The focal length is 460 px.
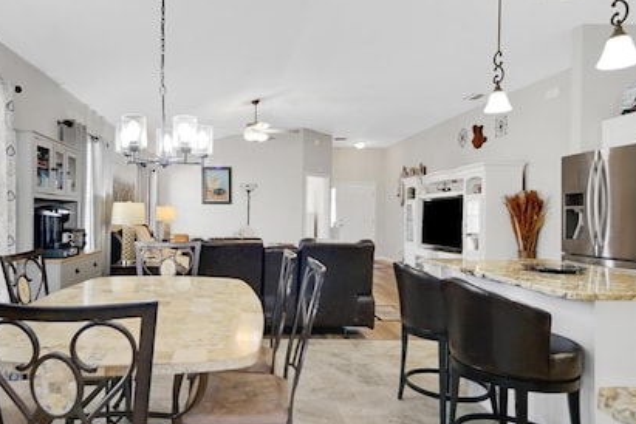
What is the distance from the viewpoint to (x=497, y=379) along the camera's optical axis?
201 cm

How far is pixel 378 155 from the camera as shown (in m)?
11.0

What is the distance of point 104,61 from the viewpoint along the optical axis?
3.99m

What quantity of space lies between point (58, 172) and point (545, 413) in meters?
3.99

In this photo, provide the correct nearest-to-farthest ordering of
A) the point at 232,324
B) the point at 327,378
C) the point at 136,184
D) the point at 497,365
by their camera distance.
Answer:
the point at 232,324
the point at 497,365
the point at 327,378
the point at 136,184

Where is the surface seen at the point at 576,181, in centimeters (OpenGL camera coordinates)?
(208, 24, -406)

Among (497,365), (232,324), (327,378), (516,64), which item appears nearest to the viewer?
(232,324)

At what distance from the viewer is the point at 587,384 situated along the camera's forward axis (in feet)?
6.91

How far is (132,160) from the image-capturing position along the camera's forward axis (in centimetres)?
275

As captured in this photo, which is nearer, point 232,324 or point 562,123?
point 232,324

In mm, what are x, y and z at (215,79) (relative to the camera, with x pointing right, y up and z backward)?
(-1197, 1525, -5262)

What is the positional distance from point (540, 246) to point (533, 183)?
73cm

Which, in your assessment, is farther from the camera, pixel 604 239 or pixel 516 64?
pixel 516 64

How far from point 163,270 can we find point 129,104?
3654 mm

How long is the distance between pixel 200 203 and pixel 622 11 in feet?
22.2

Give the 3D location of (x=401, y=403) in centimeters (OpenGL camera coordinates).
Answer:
(51, -121, -296)

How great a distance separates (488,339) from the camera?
2028 millimetres

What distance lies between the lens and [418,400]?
3039 mm

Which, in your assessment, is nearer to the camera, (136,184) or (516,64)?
(516,64)

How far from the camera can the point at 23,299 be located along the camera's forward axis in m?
1.99

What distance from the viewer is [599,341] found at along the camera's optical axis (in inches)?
80.8

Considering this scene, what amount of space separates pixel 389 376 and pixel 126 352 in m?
2.57

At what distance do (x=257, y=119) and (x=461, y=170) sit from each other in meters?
3.39
